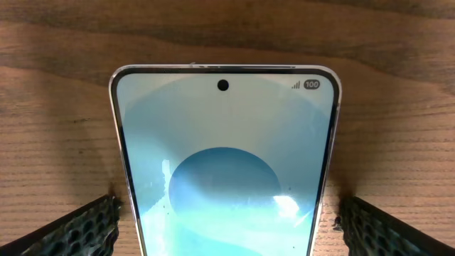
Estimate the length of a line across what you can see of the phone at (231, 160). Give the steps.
True size ≈ 7.7 cm
Opposite edges: (122, 160), (328, 160)
Apparent size = 328 - 122 = 206 px
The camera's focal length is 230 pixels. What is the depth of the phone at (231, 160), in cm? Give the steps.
Distance from the camera = focal length × true size / apparent size = 230 × 7.7 / 206 = 8.6 cm
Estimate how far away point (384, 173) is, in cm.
8.9
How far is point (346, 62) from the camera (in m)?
0.074
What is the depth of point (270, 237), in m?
0.098
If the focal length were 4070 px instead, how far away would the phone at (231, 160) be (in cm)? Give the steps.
Distance from the camera = focal length × true size / apparent size = 4070 × 7.7 / 206 = 152.1 cm
